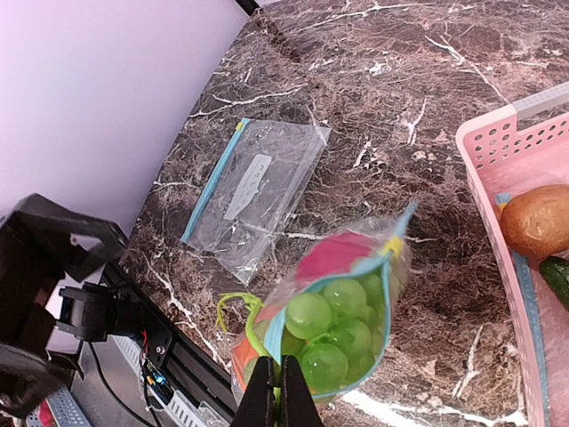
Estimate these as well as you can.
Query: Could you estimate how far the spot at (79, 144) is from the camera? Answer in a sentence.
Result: The photo places the spot at (79, 144) at a depth of 50.5 centimetres.
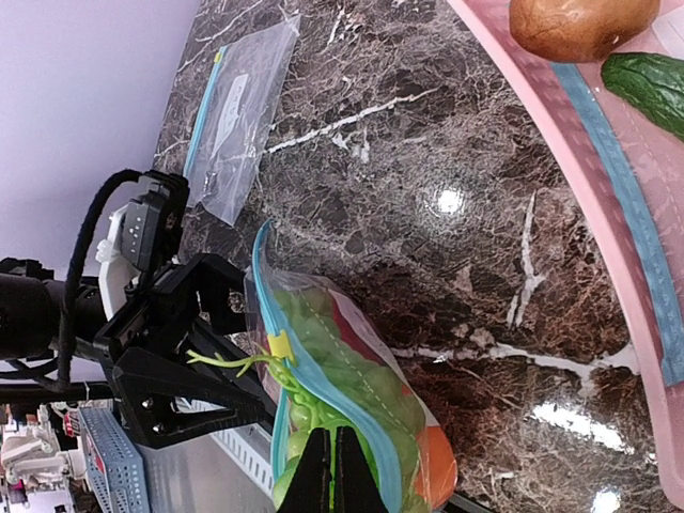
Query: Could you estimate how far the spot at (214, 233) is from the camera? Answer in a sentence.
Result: The photo places the spot at (214, 233) at a depth of 39.7 centimetres.
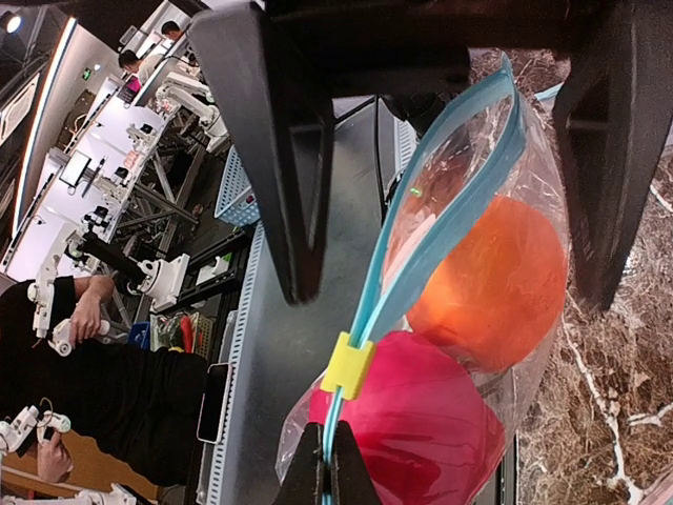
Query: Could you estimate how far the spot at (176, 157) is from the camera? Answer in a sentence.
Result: The photo places the spot at (176, 157) at a depth of 361.9 centimetres.
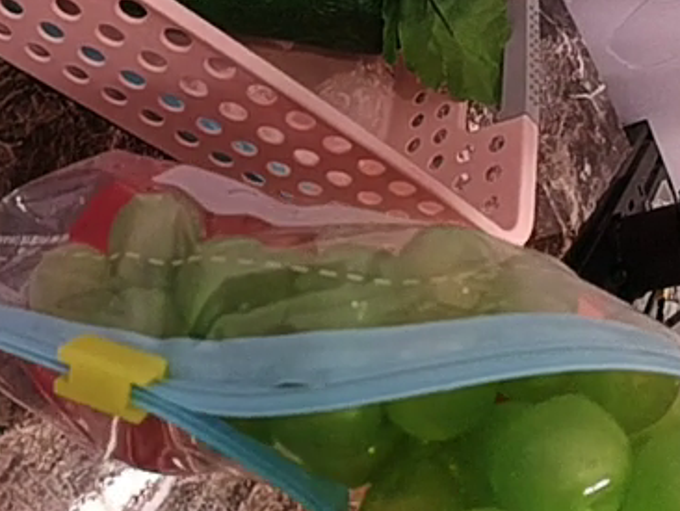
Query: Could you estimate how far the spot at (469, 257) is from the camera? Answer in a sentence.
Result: The photo places the spot at (469, 257) at a depth of 9.6 centimetres.
